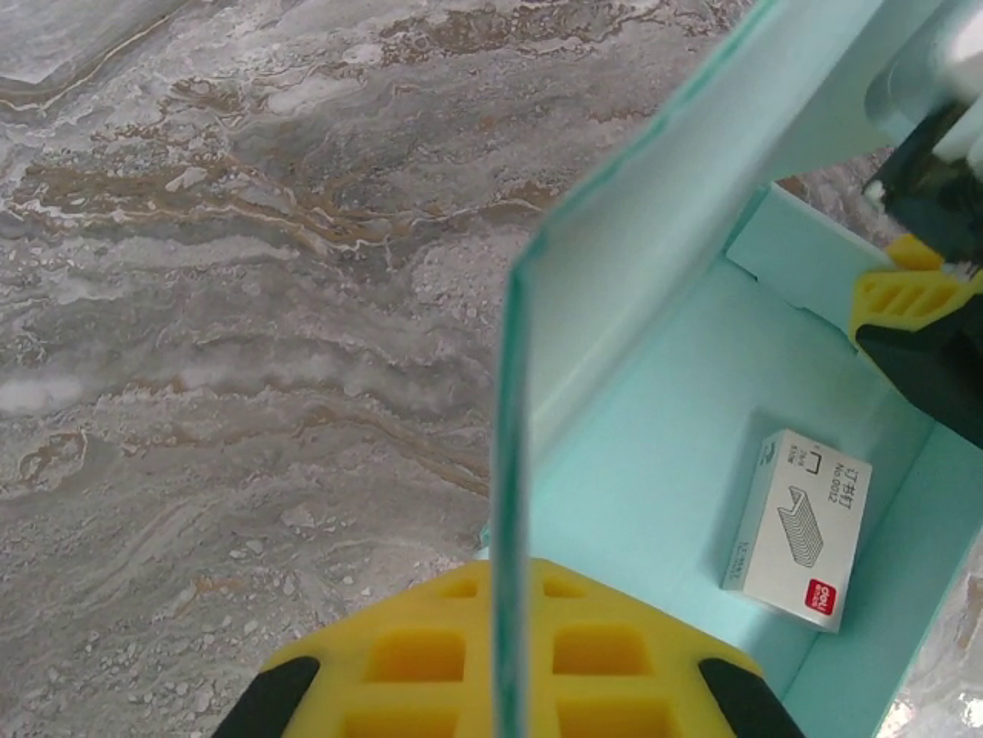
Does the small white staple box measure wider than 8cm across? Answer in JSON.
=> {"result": false}
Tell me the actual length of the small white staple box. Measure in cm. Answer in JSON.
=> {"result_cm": 5.5}
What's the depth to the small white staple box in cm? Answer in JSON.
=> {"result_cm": 19.2}
